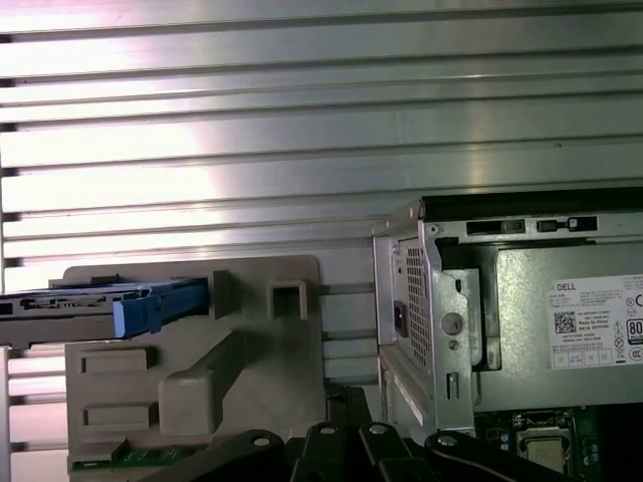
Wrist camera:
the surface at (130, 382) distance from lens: 12.9 inches
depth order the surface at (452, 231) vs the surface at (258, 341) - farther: the surface at (258, 341)
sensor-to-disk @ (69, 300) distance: 7.5 inches
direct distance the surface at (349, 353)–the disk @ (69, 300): 8.7 inches
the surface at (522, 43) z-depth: 13.9 inches
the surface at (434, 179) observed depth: 13.7 inches
